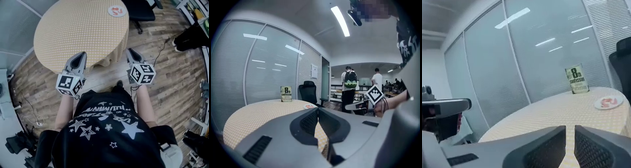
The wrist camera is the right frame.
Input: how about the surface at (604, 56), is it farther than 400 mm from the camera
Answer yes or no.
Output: Yes.
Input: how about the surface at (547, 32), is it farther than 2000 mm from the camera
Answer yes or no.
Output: No.
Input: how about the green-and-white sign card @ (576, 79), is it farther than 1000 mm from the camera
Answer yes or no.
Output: No.
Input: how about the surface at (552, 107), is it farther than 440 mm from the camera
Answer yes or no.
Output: Yes.
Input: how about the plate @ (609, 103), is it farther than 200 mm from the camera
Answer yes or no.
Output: Yes.
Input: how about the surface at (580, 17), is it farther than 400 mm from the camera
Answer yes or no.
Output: Yes.
